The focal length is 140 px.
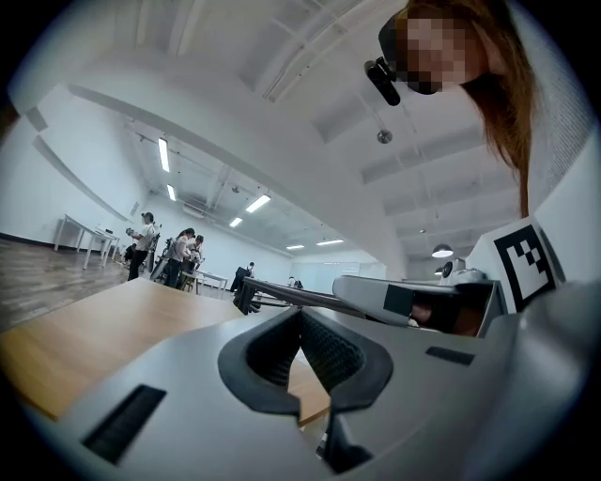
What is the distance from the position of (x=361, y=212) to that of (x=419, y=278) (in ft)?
18.43

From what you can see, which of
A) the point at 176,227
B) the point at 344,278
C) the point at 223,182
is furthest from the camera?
the point at 176,227

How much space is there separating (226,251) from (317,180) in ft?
16.07

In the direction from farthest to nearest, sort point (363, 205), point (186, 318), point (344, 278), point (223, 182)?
point (223, 182) > point (363, 205) > point (186, 318) > point (344, 278)

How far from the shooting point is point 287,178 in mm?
1810

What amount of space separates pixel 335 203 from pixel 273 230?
13.755 ft

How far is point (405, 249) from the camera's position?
232.51 inches

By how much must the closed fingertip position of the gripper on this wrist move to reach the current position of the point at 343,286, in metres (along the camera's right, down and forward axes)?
(0.035, -0.006, 0.027)

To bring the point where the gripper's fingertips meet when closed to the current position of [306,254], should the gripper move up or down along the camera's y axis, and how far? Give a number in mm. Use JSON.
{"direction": "down", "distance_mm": 593}

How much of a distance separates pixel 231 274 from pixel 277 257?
2054mm

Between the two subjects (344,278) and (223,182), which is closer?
(344,278)

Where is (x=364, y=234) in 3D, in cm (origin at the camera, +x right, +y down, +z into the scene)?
(154.9, -11.8, 324.5)

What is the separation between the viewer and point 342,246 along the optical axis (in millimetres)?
5868

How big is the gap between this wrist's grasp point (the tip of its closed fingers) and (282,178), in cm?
187.1

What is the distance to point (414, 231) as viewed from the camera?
15.501 ft

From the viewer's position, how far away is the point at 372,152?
8.848ft

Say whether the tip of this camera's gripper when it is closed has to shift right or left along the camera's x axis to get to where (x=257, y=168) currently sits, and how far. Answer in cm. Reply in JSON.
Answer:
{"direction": "left", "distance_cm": 51.0}

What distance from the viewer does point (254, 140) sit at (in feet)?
4.93

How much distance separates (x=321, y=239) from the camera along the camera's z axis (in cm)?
605.9

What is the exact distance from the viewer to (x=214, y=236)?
5326 mm

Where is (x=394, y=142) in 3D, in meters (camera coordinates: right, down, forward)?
(1.953, -2.012, 2.281)

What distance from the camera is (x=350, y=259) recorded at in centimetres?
554.9

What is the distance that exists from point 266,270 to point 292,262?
1.24 metres

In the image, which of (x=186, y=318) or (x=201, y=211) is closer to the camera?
(x=186, y=318)

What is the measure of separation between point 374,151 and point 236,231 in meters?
5.62

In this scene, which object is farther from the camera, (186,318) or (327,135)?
(327,135)

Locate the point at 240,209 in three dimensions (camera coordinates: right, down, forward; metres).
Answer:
(-2.480, -1.222, 5.585)
